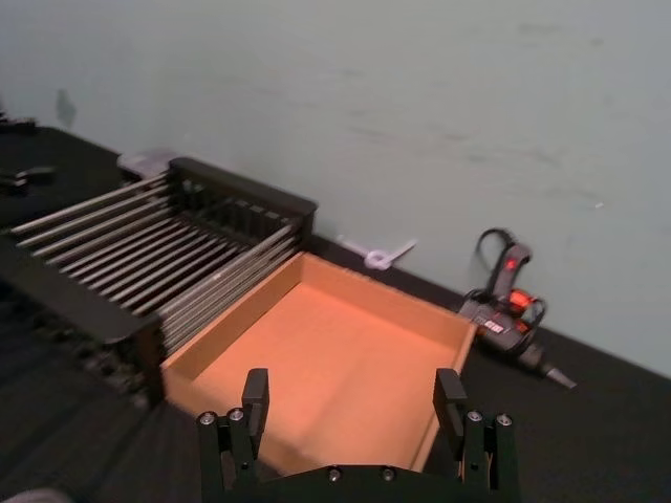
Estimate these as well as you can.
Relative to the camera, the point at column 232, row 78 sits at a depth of 0.55m.
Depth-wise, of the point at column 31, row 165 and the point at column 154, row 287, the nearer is the point at column 154, row 287.
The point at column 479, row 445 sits 0.14m from the camera.
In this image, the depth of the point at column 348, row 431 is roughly 0.33m.
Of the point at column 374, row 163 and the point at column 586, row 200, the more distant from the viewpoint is the point at column 374, row 163.
